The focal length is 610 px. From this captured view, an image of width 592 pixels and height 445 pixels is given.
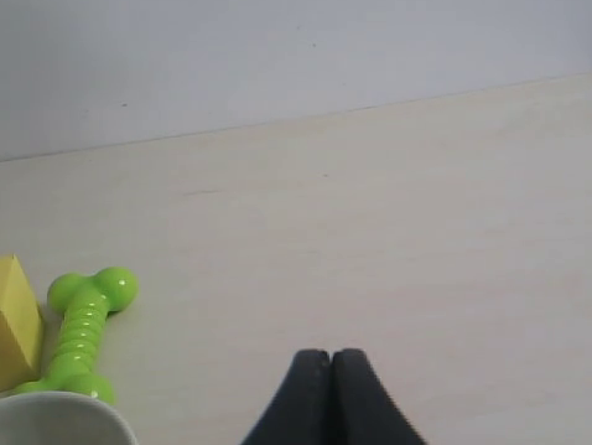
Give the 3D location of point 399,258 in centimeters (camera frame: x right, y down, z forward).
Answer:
(7.6, 2.6, 44.4)

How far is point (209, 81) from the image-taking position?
25.50 inches

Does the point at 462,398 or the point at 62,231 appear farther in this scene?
the point at 62,231

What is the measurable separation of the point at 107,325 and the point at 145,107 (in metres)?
0.306

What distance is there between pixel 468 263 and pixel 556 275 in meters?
0.058

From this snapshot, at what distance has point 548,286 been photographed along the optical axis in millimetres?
398

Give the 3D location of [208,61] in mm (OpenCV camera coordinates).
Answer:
(-89, -166, 636)

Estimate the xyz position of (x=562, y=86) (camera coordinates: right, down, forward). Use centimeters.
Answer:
(29.9, -15.3, 67.5)

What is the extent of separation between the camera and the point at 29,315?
397 millimetres

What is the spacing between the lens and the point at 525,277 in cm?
41.0

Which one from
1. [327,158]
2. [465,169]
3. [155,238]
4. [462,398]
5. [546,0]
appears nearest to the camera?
[462,398]

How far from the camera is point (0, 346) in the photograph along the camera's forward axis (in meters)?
0.368

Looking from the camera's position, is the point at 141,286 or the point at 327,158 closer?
the point at 141,286

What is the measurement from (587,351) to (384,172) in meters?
0.255

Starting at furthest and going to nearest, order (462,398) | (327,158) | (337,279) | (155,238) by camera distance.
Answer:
(327,158) > (155,238) > (337,279) > (462,398)

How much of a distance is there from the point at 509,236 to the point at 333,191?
0.157m

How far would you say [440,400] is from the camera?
33.1cm

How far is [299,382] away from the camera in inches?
3.96

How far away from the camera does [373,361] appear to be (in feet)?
1.188

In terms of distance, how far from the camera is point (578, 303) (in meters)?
0.381

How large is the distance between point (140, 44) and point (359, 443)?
598mm

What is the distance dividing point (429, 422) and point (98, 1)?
48.9 centimetres

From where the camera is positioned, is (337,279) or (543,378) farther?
(337,279)
